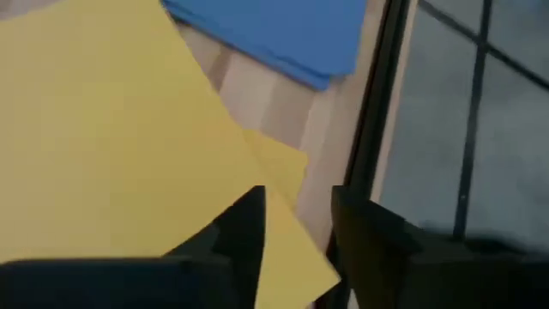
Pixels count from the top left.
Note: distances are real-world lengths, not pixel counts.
spatial distance the spot at pixel <194, 239> to the spot at pixel <383, 120> ... 27cm
the spot at pixel <340, 166> or the spot at pixel <194, 239> farther away ... the spot at pixel <340, 166>
the spot at pixel <534, 24> distance from the spot at pixel <377, 206> ... 258cm
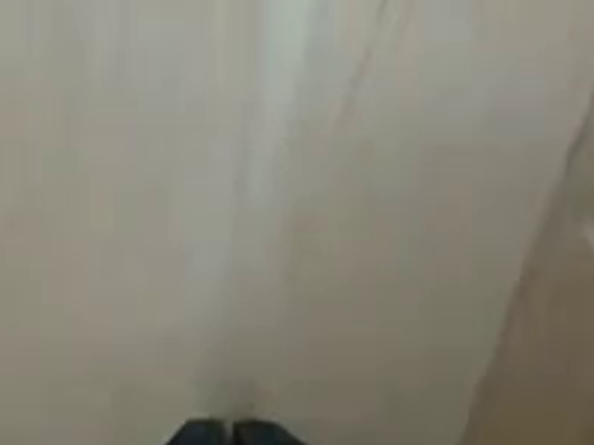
spatial distance the spot at pixel <437, 252> to the spot at pixel <541, 252> ... 1cm
the spot at pixel <320, 195> distance from the spot at pixel <565, 252> ... 3cm
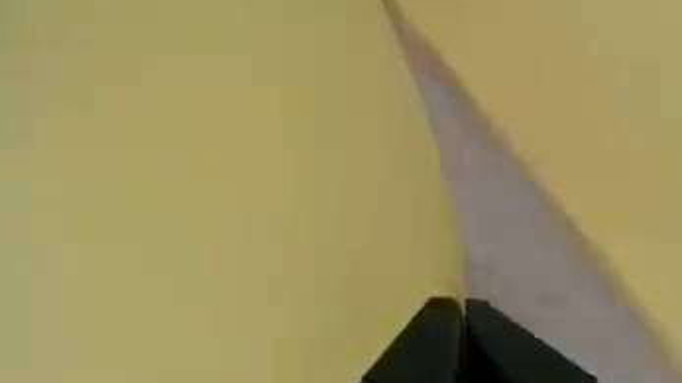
spatial distance the spot at pixel <315, 264> to the spot at pixel <602, 242> ... 8cm
the spot at pixel <521, 165> distance from the spot at pixel <384, 260> ... 5cm
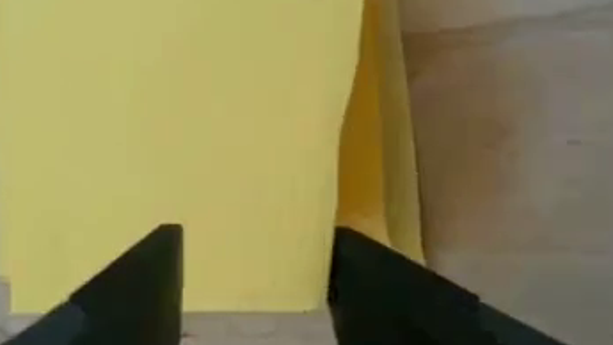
spatial distance the spot at pixel <542, 312> to the spot at pixel <610, 159> ... 3cm
the spot at pixel <457, 114> distance from the spot at pixel <333, 143> ... 3cm
